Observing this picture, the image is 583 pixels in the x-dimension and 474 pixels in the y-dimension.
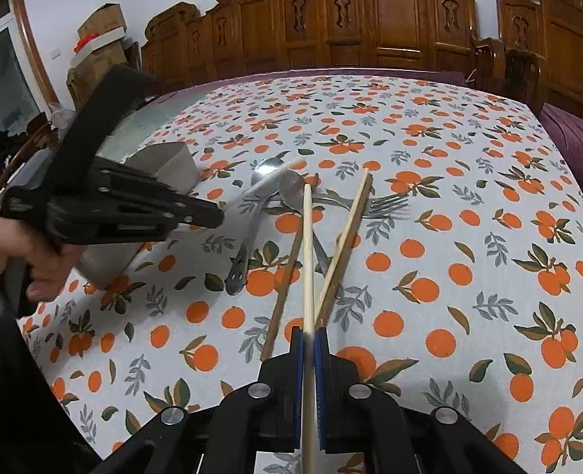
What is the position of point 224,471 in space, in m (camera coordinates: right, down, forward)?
(-0.016, 0.051, 0.044)

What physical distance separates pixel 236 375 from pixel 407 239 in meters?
0.173

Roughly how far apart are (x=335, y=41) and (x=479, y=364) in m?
1.368

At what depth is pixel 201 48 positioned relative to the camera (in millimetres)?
1361

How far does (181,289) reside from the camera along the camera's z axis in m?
0.234

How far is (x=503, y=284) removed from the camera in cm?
17.0

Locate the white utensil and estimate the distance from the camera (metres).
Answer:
(270, 177), 0.282 metres

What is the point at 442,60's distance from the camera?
0.883 metres

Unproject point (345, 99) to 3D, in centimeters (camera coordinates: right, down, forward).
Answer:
(9.6, -26.0, 47.1)

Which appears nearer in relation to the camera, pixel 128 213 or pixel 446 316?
pixel 128 213

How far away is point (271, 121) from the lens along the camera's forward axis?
450mm

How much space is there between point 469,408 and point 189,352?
0.659 ft

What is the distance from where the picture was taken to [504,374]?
0.412 feet

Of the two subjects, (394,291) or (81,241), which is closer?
(81,241)

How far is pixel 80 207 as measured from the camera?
12.2 centimetres

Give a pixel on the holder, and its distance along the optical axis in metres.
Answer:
(170, 162), 0.305 metres

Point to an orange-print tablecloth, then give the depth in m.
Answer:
(468, 243), 0.204 m

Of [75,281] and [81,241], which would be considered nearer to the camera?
[81,241]

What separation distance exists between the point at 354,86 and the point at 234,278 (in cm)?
50.1

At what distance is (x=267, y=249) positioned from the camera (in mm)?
244
